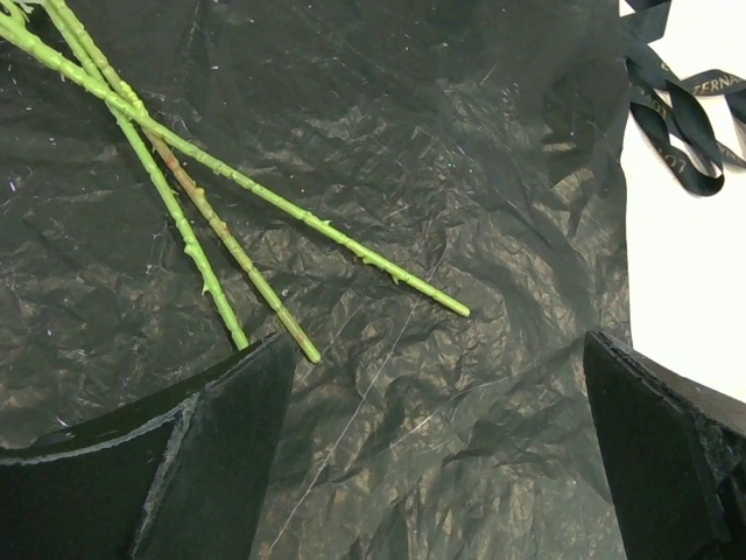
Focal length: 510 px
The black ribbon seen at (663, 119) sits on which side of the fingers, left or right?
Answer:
right
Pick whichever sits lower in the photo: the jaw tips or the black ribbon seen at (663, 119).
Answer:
The jaw tips.
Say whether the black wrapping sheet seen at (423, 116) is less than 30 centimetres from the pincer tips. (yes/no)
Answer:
Yes.
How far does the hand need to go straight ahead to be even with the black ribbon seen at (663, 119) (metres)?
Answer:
0.252
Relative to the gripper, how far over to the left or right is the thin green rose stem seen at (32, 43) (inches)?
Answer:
6.2 to the left
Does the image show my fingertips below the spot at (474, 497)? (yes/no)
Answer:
No.
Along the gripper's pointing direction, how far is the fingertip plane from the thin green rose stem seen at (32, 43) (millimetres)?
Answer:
113
